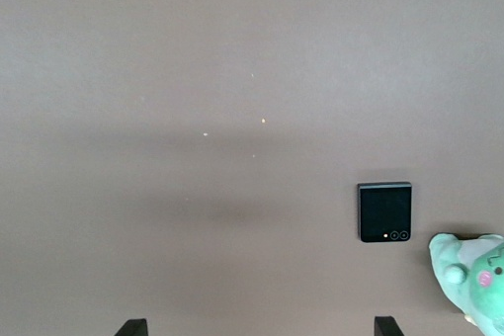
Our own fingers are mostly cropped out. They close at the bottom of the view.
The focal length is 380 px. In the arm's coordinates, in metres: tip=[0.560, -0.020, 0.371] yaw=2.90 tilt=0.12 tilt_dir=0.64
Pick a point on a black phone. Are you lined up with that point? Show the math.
Black phone: pixel (384, 201)
Going straight down, the gripper lands at: (296, 172)
Error right in the picture: about 0.121 m
Error up in the picture: about -0.038 m
Picture right, in the arm's axes = (cos(yaw), sin(yaw)) = (cos(2.90), sin(2.90)) = (-0.971, 0.239)
Picture up, in the arm's axes = (-sin(yaw), cos(yaw)) = (-0.239, -0.971)
Move = error right * picture right + error up * picture up = 0.121 * (-0.971, 0.239) + (-0.038) * (-0.239, -0.971) = (-0.108, 0.066) m
Goal = tip + move = (0.560, -0.020) + (-0.108, 0.066) = (0.452, 0.046) m
Length of the move = sqrt((-0.108)^2 + 0.066^2) = 0.127 m
Lined up (within 0.02 m)? 0.127 >= 0.02, so no
